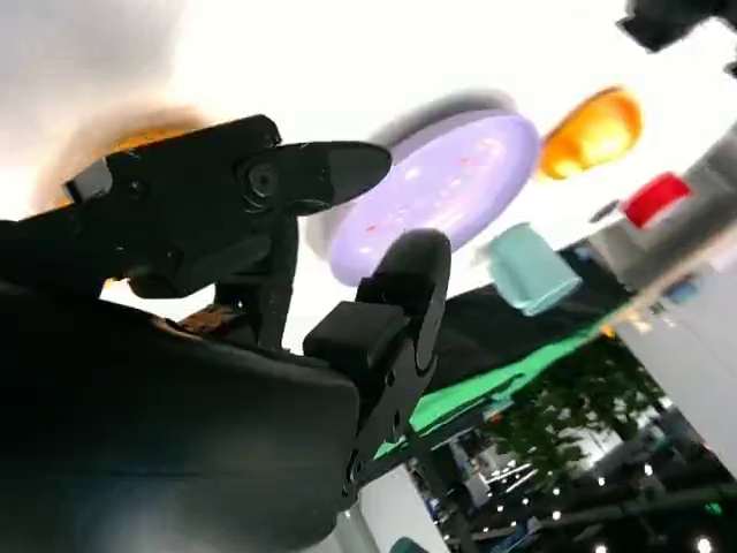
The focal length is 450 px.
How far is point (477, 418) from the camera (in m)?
1.619
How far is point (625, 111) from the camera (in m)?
0.382
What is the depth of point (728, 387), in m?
2.254
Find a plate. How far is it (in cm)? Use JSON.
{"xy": [443, 189], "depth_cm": 38.0}
